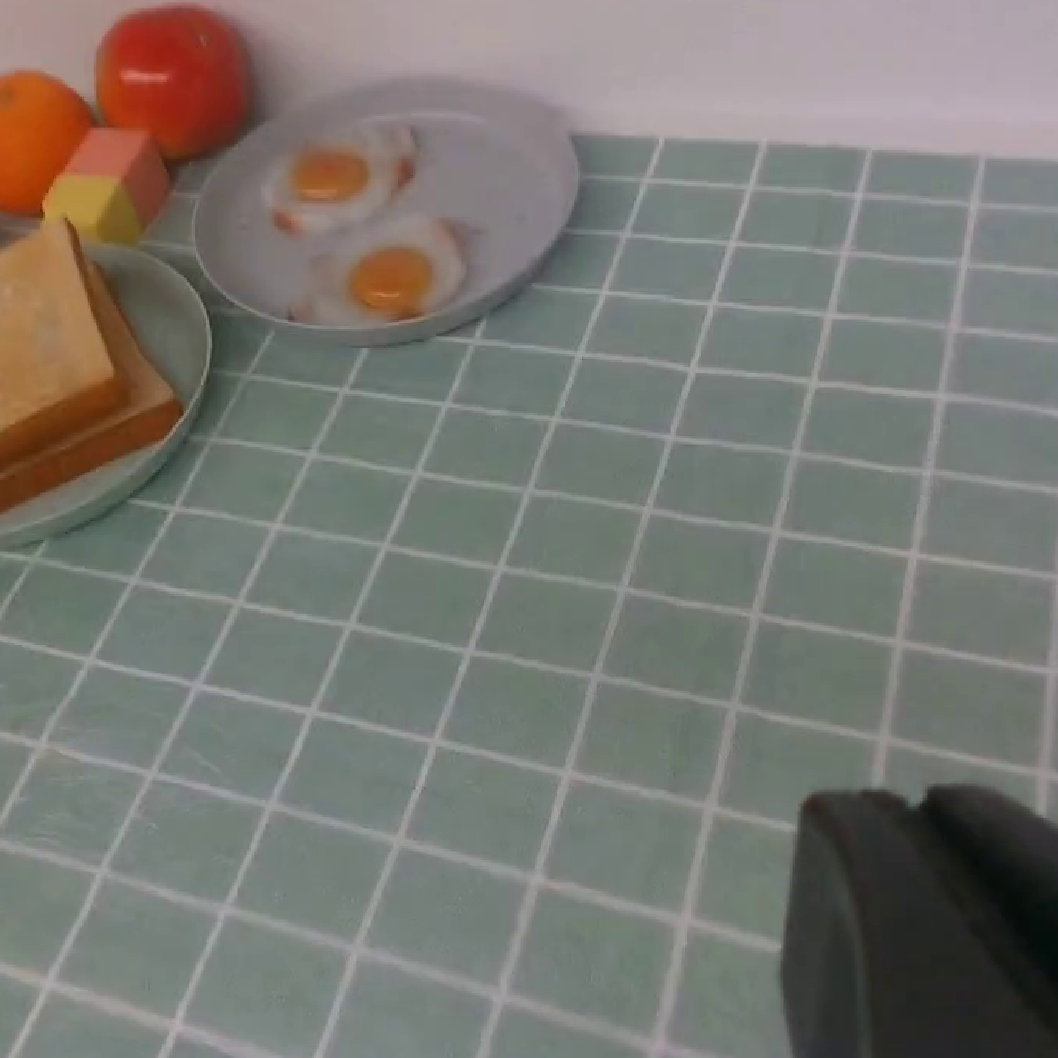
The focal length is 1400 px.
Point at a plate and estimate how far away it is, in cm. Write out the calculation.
Location: (494, 183)
Endpoints: (201, 265), (577, 162)
Apparent size = sqrt((577 - 201)**2 + (265 - 162)**2) = 390 px
Actual size ~ 18.7 cm
Distance from the camera = focal length * actual size / apparent size = 1400 * 18.7 / 390 = 67.1 cm
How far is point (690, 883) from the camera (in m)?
0.45
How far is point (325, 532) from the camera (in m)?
0.57
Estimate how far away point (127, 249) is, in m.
0.68
